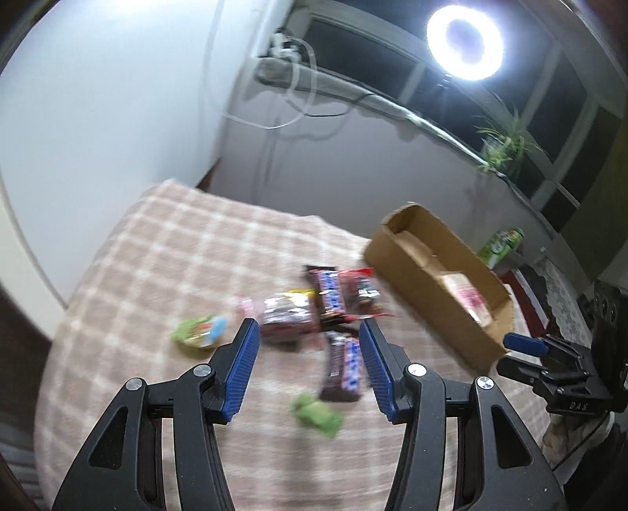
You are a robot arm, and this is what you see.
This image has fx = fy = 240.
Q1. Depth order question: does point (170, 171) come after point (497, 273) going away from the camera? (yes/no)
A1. no

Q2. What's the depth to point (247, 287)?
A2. The camera is 0.244 m from point (247, 287).

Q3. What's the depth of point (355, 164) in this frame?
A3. I'd say 0.676 m.

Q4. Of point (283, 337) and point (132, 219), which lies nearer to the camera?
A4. I'd say point (283, 337).

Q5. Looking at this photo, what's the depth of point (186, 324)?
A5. It's 0.188 m away.

